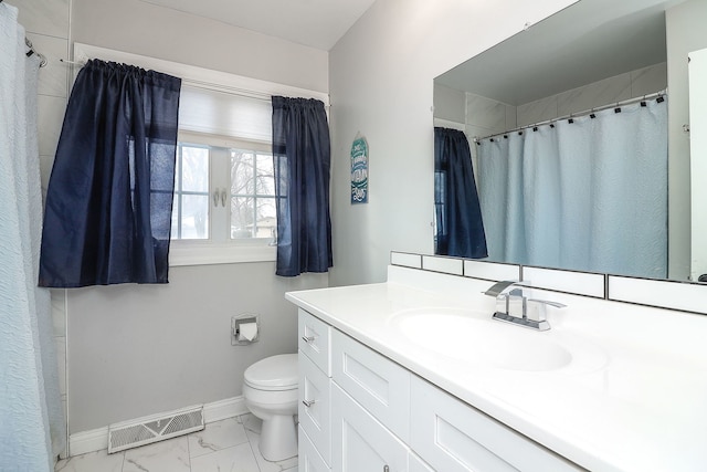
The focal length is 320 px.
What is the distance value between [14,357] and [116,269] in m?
0.51

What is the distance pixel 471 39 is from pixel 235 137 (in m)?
1.40

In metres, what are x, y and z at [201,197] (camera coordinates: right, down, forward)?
(-0.91, -0.23, 1.90)

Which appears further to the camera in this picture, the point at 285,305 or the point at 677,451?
the point at 285,305

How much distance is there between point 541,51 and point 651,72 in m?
0.32

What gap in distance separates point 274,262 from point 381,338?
57.5 inches

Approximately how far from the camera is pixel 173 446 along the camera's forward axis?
1676 mm

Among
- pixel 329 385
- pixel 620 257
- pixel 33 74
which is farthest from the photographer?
pixel 33 74

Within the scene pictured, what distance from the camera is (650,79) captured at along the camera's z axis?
30.0 inches

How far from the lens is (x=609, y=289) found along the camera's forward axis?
792 millimetres

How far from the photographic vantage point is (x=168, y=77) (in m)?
1.73

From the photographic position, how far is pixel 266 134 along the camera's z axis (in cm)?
203

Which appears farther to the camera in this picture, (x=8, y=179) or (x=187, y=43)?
(x=187, y=43)

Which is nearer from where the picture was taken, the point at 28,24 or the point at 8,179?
the point at 8,179

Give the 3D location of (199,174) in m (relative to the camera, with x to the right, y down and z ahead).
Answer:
(-0.92, -0.37, 1.90)

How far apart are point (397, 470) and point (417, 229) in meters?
0.96

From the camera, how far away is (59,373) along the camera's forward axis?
1.58 meters

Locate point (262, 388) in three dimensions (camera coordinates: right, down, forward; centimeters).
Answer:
(-44, 73, 152)

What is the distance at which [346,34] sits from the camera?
202 cm

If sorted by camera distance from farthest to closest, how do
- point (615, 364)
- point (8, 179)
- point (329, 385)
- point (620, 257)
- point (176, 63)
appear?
1. point (176, 63)
2. point (8, 179)
3. point (329, 385)
4. point (620, 257)
5. point (615, 364)

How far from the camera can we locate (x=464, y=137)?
124 cm

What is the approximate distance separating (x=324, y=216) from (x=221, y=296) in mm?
802

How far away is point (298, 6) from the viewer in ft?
5.83
